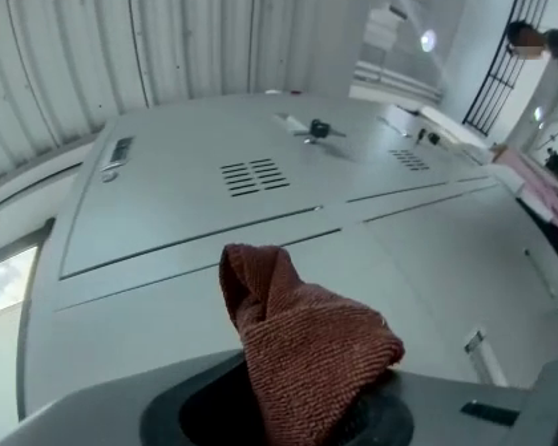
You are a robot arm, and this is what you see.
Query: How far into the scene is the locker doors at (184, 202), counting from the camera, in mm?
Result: About 192 millimetres from the camera.
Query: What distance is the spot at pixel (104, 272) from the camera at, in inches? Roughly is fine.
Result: 5 inches or so.
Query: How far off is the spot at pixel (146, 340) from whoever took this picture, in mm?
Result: That's 102 millimetres.
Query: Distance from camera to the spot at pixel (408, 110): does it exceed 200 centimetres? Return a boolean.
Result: True
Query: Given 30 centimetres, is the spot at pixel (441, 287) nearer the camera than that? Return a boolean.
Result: True
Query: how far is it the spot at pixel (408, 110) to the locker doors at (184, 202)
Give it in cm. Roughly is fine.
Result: Straight line: 572 centimetres.
